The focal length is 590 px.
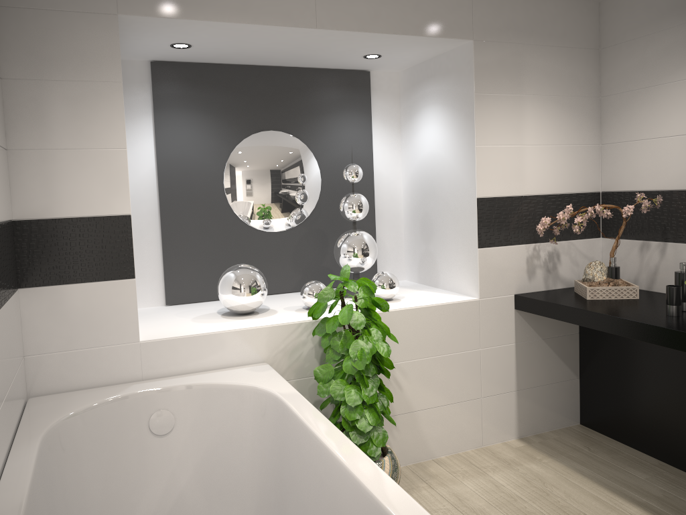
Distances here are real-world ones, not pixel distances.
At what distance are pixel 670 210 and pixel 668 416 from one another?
3.49ft

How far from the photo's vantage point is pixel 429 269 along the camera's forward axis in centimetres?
375

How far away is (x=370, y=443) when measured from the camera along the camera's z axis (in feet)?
8.69

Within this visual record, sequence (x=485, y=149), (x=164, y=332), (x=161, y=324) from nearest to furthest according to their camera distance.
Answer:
1. (x=164, y=332)
2. (x=161, y=324)
3. (x=485, y=149)

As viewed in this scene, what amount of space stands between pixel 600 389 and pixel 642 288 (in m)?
0.63

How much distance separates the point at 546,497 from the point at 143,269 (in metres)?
2.42

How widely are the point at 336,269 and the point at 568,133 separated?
162 centimetres

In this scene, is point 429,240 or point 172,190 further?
point 429,240

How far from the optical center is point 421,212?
3799 mm

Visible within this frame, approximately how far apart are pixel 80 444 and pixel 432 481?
5.51ft

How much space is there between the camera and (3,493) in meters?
1.63

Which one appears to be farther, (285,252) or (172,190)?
(285,252)

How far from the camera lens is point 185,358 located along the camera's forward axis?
8.80ft

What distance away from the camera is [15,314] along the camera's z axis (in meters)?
2.28

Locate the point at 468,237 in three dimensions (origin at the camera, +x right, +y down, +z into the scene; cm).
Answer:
(71, -1, 334)

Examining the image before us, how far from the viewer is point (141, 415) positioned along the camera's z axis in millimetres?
2463

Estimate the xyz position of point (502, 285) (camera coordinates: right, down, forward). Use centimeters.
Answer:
(90, 27, 334)

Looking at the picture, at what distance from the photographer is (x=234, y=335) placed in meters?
2.76

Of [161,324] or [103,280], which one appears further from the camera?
[161,324]

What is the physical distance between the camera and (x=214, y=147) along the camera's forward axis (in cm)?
349

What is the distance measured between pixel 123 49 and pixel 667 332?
2907mm

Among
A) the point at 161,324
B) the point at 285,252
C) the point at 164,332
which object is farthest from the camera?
the point at 285,252

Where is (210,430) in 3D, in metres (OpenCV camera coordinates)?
(-0.57, 0.82, 2.53)
